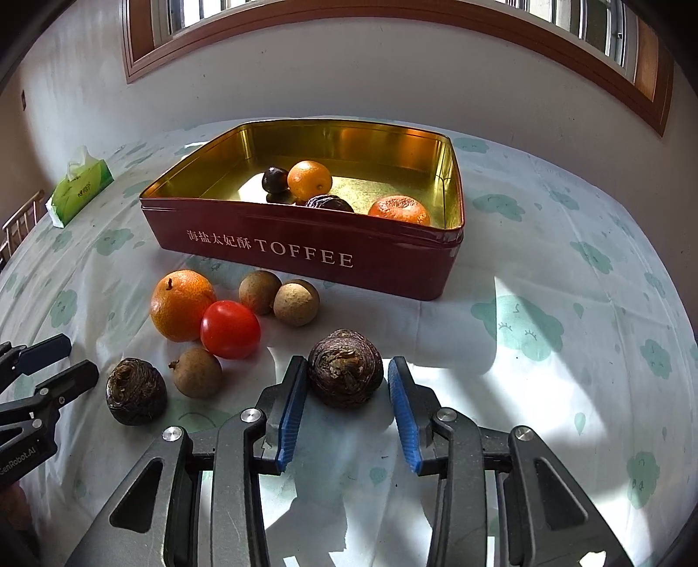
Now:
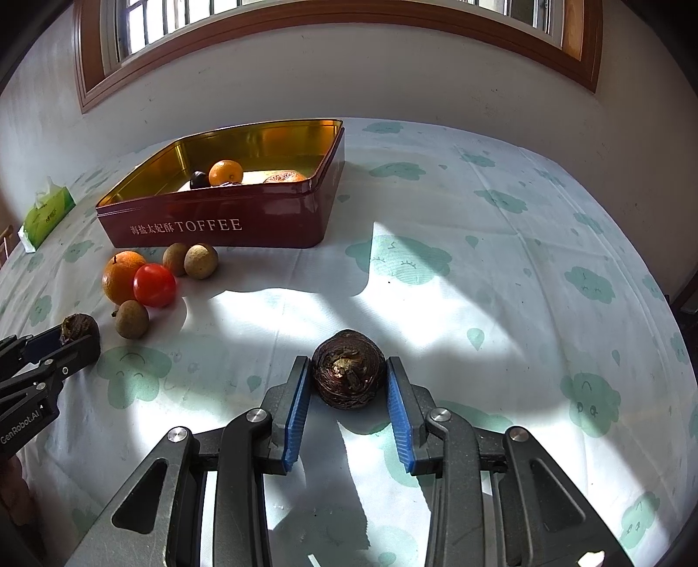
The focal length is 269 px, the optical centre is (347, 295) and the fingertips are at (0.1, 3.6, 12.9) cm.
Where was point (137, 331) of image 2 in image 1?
[208, 392]
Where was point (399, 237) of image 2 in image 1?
[520, 298]
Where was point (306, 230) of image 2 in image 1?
[433, 282]
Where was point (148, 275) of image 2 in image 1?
[223, 319]
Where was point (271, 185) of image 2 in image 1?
[406, 224]
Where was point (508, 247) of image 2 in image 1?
[604, 318]
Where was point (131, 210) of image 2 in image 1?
[190, 210]
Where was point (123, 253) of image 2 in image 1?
[180, 273]
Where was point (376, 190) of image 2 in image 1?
[486, 230]
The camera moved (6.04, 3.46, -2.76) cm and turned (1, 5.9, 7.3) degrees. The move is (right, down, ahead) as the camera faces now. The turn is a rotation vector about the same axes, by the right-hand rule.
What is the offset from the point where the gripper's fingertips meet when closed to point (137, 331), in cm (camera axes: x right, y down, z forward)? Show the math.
Same point in image 1: (208, 392)
Lens distortion: too large to triangulate
Depth: about 12.8 cm
Right of the camera: about -13.0 cm
Down from the camera: about 2.2 cm
From the fingertips = (right, down, depth) - fingertips = (-13.0, 2.2, 12.8) - (0.1, 3.6, 12.9) = (-13.1, -1.4, -0.1) cm
Between the fingers? no
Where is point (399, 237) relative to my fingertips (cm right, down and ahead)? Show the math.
Same point in image 1: (520, 298)
Lens distortion: too large to triangulate
Depth: about 19.5 cm
Right of the camera: about 3.9 cm
Down from the camera: about -4.4 cm
From the fingertips = (right, down, depth) - fingertips = (3.9, -4.4, 19.5) - (0.1, 3.6, 12.9) = (3.8, -8.0, 6.6) cm
Between the fingers? no
